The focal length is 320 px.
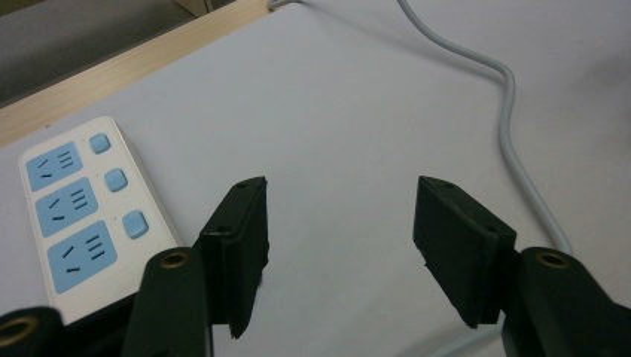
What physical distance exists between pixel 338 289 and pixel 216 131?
17.0 centimetres

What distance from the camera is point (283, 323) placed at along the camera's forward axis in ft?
0.628

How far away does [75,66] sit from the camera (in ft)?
4.897

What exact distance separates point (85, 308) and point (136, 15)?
79.09 inches

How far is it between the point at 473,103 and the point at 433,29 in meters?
0.124

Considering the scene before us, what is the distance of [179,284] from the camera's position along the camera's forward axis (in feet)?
0.198

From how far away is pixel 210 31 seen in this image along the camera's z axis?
1.356 ft

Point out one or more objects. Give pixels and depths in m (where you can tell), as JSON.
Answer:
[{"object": "power strip", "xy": [75, 216], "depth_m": 0.204}, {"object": "cable", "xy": [505, 118]}]

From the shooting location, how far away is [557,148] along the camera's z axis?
0.845 feet

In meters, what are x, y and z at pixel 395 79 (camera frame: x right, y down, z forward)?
(0.077, -0.097, 0.313)

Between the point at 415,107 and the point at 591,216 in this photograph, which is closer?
the point at 591,216

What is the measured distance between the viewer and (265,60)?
34.0 centimetres

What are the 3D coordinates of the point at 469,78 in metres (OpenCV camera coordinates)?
(0.149, -0.098, 0.311)

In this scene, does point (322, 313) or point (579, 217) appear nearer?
point (322, 313)

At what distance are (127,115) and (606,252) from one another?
0.390m

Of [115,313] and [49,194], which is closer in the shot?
[115,313]

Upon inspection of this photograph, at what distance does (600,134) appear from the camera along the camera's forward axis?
26.4cm

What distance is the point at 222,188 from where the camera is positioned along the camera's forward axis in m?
0.248
